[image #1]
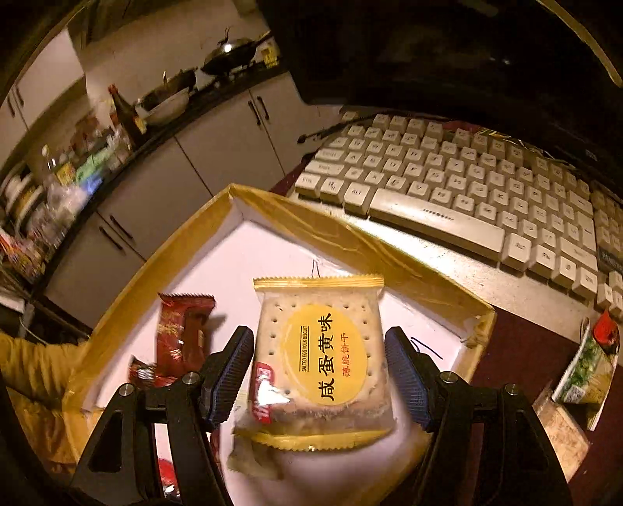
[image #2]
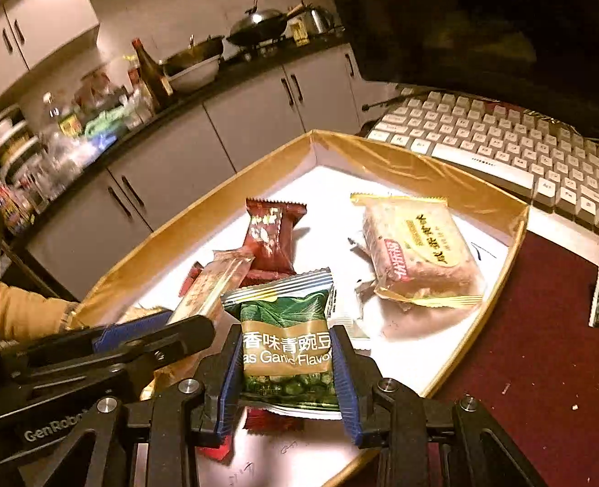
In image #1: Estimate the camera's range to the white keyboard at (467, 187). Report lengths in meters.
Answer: 0.156 m
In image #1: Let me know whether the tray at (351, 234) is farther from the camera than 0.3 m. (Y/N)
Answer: N
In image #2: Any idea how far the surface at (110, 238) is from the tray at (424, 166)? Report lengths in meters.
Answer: 0.923 m
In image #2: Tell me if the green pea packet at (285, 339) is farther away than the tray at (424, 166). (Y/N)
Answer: N
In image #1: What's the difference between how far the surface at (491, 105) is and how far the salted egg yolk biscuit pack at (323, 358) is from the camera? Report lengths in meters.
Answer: 0.028 m
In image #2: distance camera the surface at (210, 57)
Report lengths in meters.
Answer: 0.936 m
